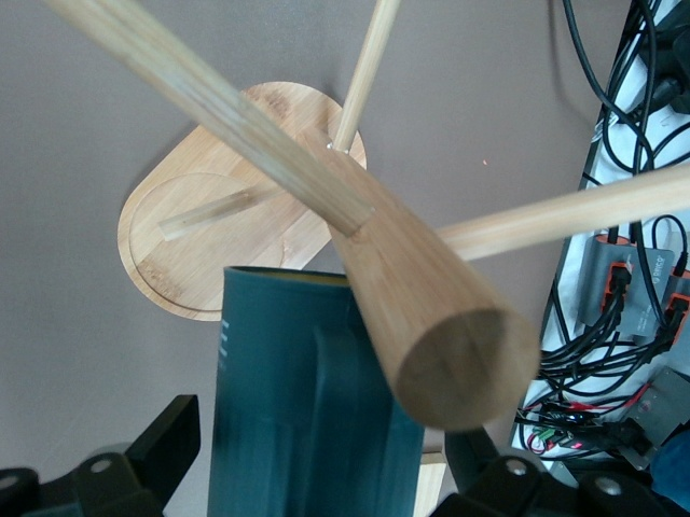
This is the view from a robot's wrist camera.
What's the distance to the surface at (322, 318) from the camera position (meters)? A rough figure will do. 0.11 m
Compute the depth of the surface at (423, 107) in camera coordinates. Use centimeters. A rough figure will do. 33 cm
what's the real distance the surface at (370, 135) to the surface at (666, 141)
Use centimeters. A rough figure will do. 29 cm
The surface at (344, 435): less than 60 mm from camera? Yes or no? no
